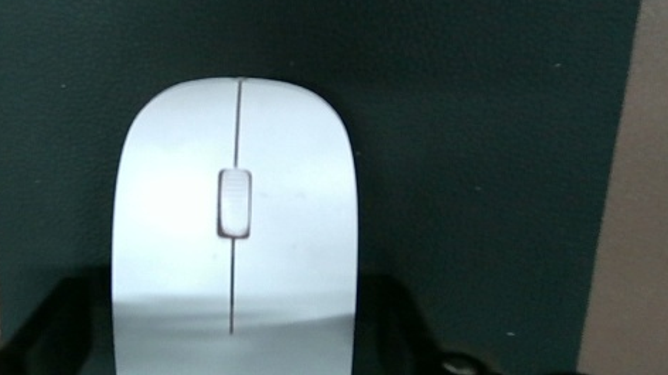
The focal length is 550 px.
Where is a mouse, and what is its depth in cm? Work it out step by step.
Position in the image: (237, 201)
Edges: (112, 260), (357, 260)
Size in pixels = 357 - 112 = 245 px
Real size ~ 5.8 cm
Distance = focal length * real size / size in pixels = 550 * 5.8 / 245 = 13.0 cm
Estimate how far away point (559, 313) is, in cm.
14.9
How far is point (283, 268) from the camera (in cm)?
13.0
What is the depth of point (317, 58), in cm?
13.7
